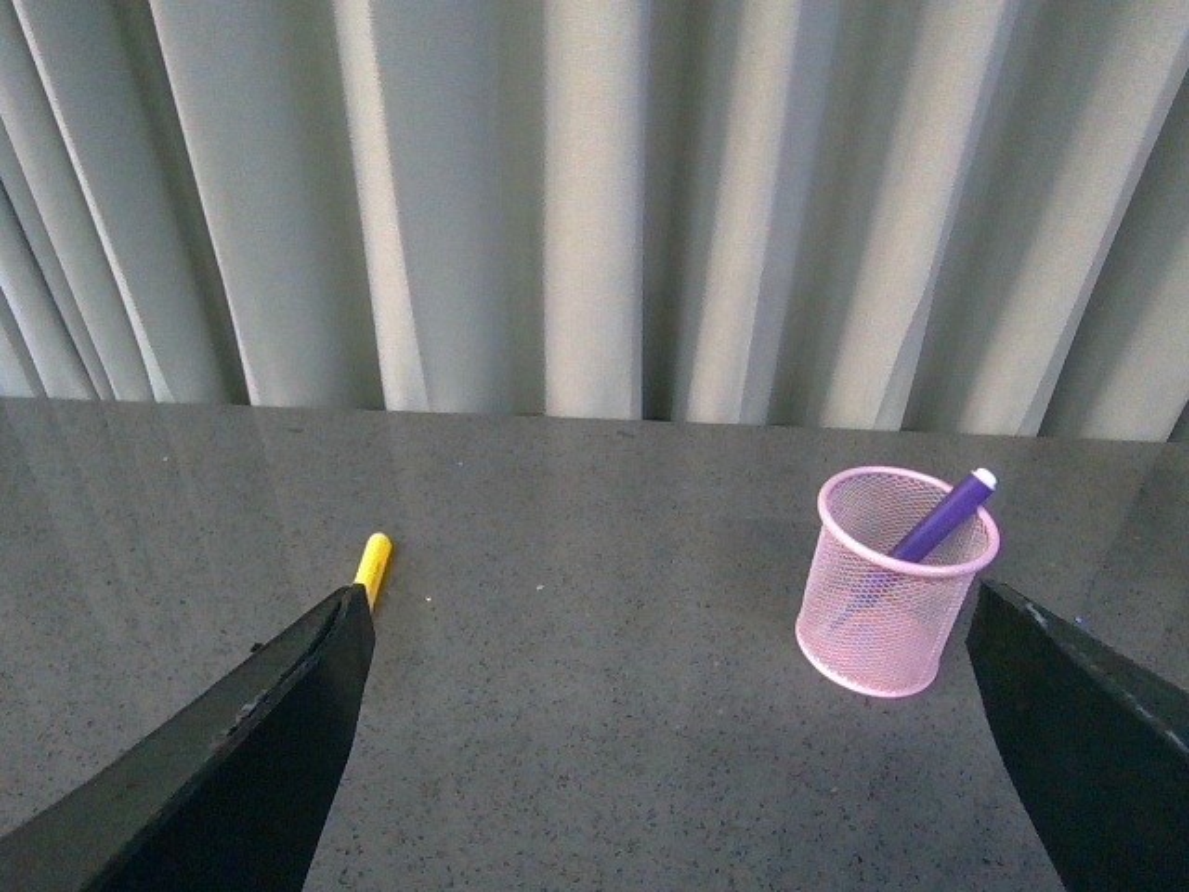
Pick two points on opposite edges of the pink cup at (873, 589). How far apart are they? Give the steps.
True size ≈ 12.5 cm
Edge pixels: (830, 677), (930, 478)
Size in pixels = √((930 - 830)² + (677 - 478)²) = 223 px
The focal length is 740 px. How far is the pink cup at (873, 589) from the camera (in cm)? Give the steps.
Distance from the camera = focal length × true size / size in pixels = 740 × 12.5 / 223 = 41.5 cm
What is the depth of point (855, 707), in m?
0.399
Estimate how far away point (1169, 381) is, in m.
0.651
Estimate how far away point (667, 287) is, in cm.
64.6
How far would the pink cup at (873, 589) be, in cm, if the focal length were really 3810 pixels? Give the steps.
Distance from the camera = focal length × true size / size in pixels = 3810 × 12.5 / 223 = 213.6 cm
